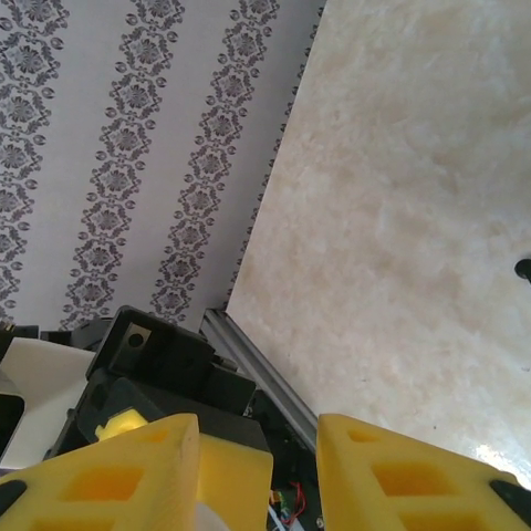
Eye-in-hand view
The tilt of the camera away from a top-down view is 57 degrees.
